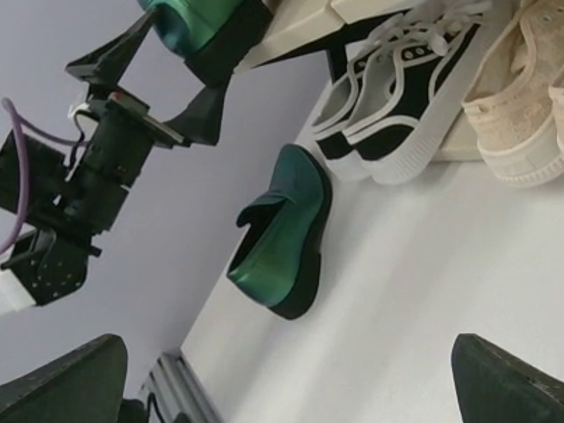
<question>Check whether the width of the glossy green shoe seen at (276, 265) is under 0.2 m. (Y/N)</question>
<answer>Y</answer>
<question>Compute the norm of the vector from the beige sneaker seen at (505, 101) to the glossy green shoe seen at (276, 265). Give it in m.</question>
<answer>0.355 m</answer>
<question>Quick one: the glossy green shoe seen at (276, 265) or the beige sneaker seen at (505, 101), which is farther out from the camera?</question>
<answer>the glossy green shoe</answer>
